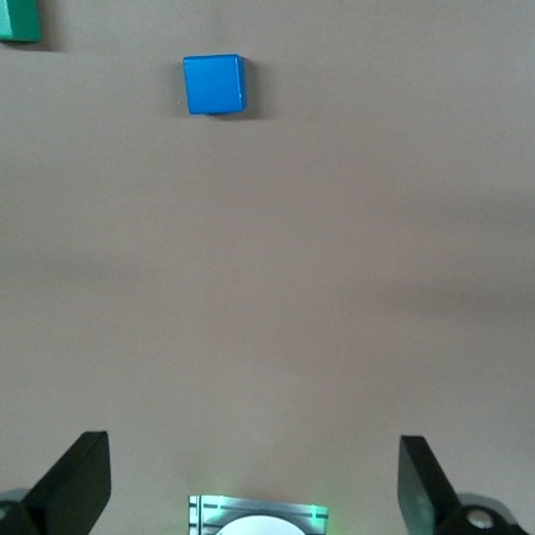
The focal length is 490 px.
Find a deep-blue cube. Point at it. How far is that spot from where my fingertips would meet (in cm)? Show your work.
Where the fingertips would meet: pixel (259, 446), depth ~ 16.4 cm
Deep-blue cube: pixel (214, 77), depth ~ 44.4 cm
Forward = object depth - fingertip depth = 44.4 - 16.4 = 28.0 cm
Right of the fingertips ~ -5.9 cm
Down from the fingertips ~ -23.1 cm
Straight-line distance = sqrt(forward**2 + right**2 + down**2) = sqrt(28.0**2 + (-5.9)**2 + (-23.1)**2) = 36.8 cm
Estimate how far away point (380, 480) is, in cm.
66.9
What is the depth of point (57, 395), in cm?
63.3
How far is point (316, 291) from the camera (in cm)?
56.8
